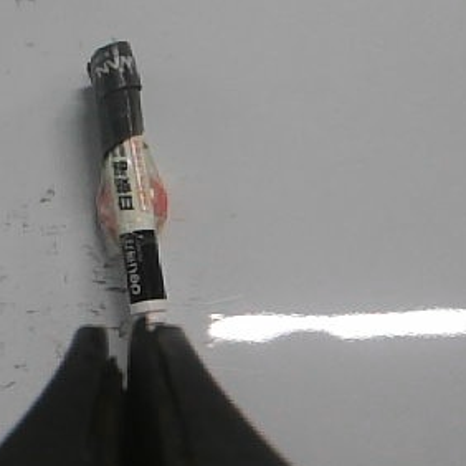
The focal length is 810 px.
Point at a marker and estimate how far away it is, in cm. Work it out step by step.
Pixel: (129, 202)
Endpoints: (100, 187), (159, 178)
Size in the image = √((159 − 100)² + (187 − 178)²) = 60 px
Physical size ≈ 2.4 cm
Depth = focal length × physical size ÷ size in the image = 810 × 2.4 ÷ 60 = 32.4 cm
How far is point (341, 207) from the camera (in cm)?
34.4
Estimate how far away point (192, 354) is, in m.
0.108
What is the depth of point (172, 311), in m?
0.336
